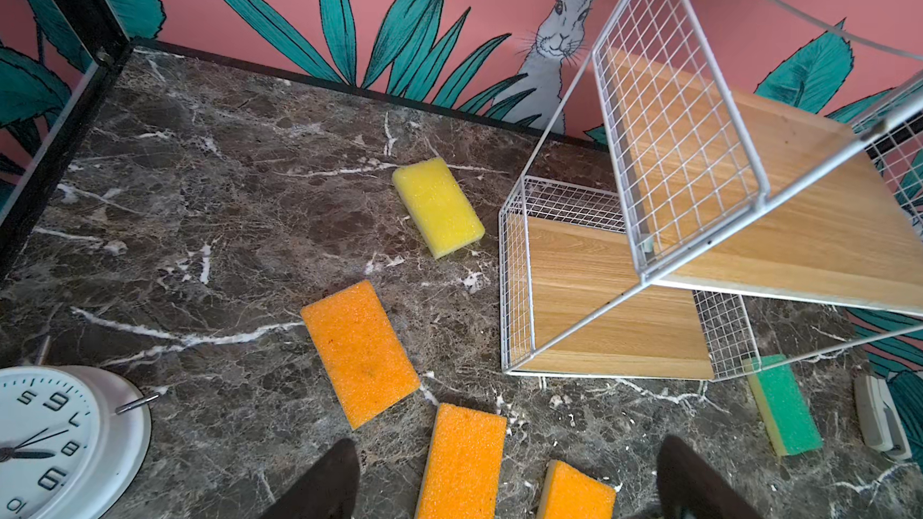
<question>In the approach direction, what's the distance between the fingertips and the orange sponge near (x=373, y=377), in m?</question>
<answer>0.191</answer>
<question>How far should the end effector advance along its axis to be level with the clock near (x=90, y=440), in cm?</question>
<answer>9.7</answer>
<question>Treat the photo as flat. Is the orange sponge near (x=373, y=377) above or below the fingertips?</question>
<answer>above</answer>
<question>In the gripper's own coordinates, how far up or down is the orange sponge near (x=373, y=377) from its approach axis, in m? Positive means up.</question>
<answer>-0.166</answer>
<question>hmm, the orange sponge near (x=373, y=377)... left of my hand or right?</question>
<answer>left</answer>
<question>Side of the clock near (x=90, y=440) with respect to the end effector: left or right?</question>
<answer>left</answer>
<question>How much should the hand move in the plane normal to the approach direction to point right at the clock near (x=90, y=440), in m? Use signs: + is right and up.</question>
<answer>-0.273, -0.124</answer>
